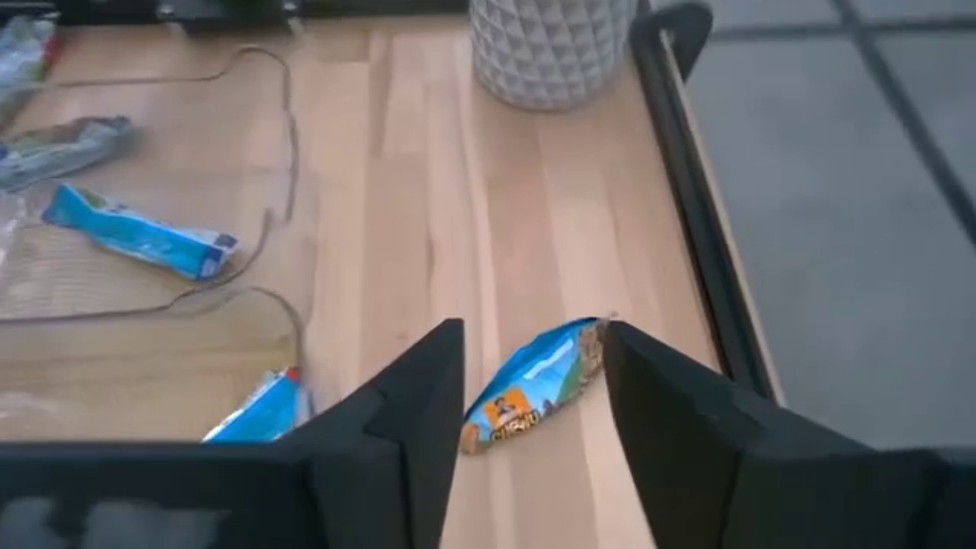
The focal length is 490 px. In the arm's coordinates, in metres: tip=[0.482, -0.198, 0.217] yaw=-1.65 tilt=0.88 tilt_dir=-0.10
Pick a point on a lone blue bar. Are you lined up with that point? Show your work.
Lone blue bar: at (534, 388)
Spot straight below the gripper: (494, 484)
Gap right in the image ~ 0.025 m
Gap up in the image ~ 0.053 m
Image right, in the arm's axes = (cos(yaw), sin(yaw)) = (cos(-1.65), sin(-1.65)) = (-0.079, -0.997)
Image up, in the arm's axes = (-sin(yaw), cos(yaw)) = (0.997, -0.079)
Move = gap right * image right + gap up * image up = 0.025 * (-0.079, -0.997) + 0.053 * (0.997, -0.079) = (0.051, -0.029) m
Target = tip + move = (0.482, -0.198) + (0.051, -0.029) = (0.533, -0.227) m
Distance to move = sqrt(0.051**2 + (-0.029)**2) = 0.059 m
Lined up (within 0.02 m)? 0.059 >= 0.02, so no
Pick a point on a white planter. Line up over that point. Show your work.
White planter: at (549, 46)
Spot straight below the gripper: (494, 484)
Gap right in the image ~ 0.037 m
Gap up in the image ~ 0.287 m
Image right, in the arm's axes = (cos(yaw), sin(yaw)) = (cos(-1.65), sin(-1.65)) = (-0.079, -0.997)
Image up, in the arm's axes = (-sin(yaw), cos(yaw)) = (0.997, -0.079)
Move = gap right * image right + gap up * image up = 0.037 * (-0.079, -0.997) + 0.287 * (0.997, -0.079) = (0.283, -0.060) m
Target = tip + move = (0.482, -0.198) + (0.283, -0.060) = (0.765, -0.258) m
Distance to move = sqrt(0.283**2 + (-0.060)**2) = 0.289 m
Lined up before moving (within 0.02 m)? 0.289 >= 0.02, so no
